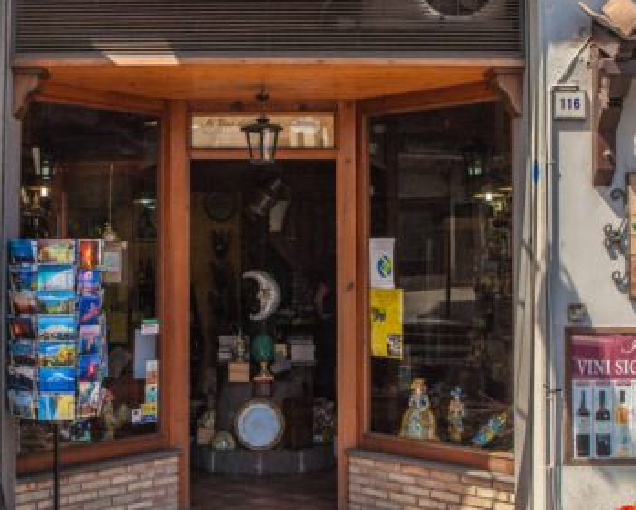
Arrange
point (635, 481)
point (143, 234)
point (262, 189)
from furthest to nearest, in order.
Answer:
point (262, 189)
point (143, 234)
point (635, 481)

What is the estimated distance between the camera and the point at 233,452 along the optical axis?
9.46 meters

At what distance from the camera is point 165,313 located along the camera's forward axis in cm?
796

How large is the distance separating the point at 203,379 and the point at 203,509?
1728 millimetres

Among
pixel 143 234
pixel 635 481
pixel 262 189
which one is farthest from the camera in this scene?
pixel 262 189

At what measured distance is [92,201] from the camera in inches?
300

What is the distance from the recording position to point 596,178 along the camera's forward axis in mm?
6483

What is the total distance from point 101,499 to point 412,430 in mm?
2352

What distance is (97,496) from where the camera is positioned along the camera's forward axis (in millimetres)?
7361

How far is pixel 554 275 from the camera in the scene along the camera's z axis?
652 cm

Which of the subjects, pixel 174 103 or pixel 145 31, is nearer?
pixel 145 31

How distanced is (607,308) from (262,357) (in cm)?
388

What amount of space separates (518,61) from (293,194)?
3650mm

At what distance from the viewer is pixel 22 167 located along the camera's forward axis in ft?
23.0

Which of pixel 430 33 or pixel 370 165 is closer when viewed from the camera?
pixel 430 33

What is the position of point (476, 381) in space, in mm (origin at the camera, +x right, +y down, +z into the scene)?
(1135, 907, 7390)

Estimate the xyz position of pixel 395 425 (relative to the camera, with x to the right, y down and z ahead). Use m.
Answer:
(0.59, 1.30, 7.83)

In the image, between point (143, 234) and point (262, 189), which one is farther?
point (262, 189)

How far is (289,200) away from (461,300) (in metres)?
2.91

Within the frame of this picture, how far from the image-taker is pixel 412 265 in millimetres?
7746

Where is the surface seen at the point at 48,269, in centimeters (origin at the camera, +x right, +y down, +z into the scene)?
(-173, 9, 650)

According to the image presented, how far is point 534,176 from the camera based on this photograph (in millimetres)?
6650

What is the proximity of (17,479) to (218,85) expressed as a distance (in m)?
3.11
